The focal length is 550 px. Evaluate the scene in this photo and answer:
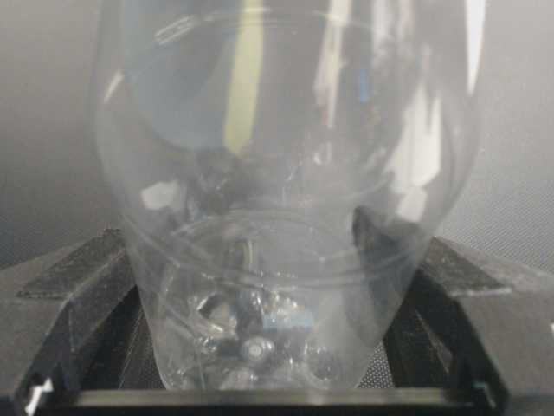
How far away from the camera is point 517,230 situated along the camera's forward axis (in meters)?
0.16

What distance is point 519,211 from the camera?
0.533 ft

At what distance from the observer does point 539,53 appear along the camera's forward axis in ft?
0.59

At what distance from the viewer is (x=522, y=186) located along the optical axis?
0.17m

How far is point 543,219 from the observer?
0.16 meters

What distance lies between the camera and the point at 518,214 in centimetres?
16.2

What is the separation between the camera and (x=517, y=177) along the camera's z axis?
0.547ft
